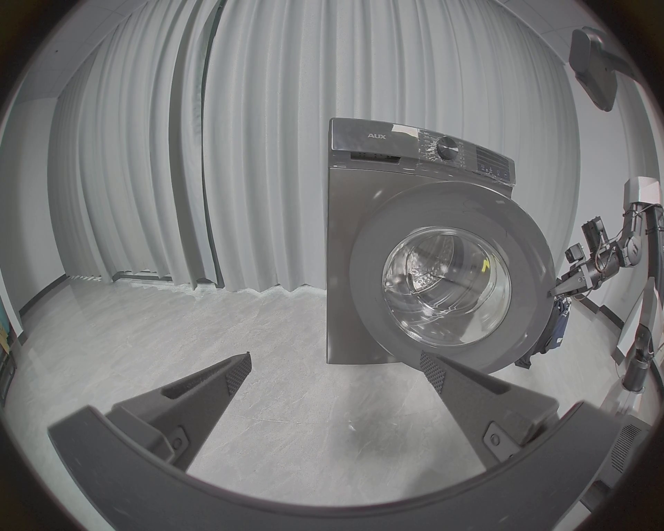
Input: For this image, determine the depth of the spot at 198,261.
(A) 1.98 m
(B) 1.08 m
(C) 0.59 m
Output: (B)
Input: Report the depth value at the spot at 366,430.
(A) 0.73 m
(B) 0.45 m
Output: (B)
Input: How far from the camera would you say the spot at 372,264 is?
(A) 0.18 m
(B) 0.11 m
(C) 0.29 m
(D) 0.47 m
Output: (D)
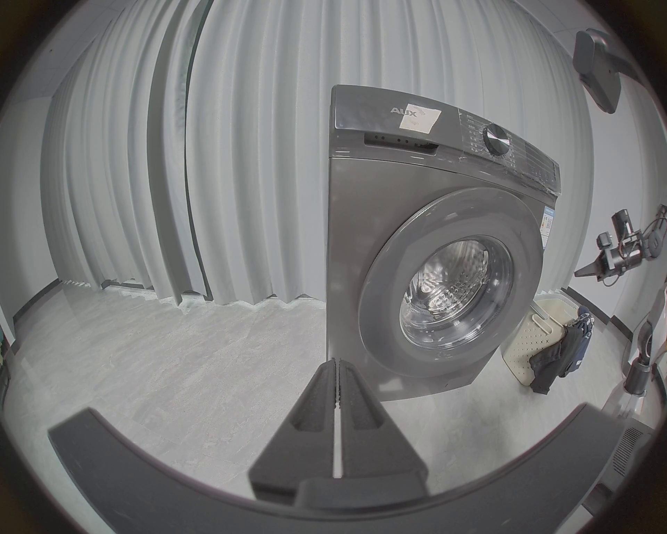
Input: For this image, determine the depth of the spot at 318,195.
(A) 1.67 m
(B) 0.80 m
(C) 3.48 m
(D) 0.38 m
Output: (B)
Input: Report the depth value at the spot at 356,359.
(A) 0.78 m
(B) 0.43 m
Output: (B)
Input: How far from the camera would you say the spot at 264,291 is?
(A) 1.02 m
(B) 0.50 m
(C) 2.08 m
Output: (A)
